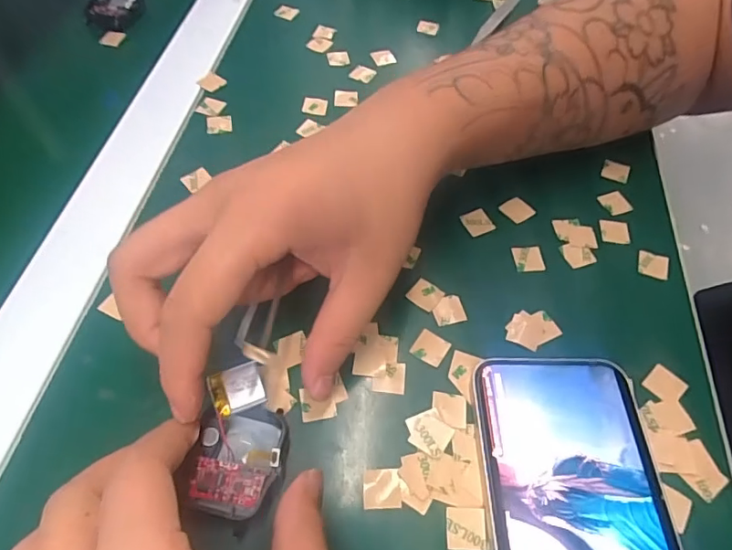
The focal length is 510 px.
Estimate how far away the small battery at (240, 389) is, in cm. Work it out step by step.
Edges: (211, 399), (262, 380)
Actual size ≈ 2.3 cm
Apparent size = √((262 - 211)² + (399 - 380)²) = 54 px
Distance from the camera = focal length · actual size / apparent size = 510 · 2.3 / 54 = 21.7 cm
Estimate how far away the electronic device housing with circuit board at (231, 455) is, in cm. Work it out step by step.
Edges: (237, 412), (237, 521)
Actual size ≈ 4.3 cm
Apparent size = 521 - 412 = 109 px
Distance from the camera = focal length · actual size / apparent size = 510 · 4.3 / 109 = 20.1 cm
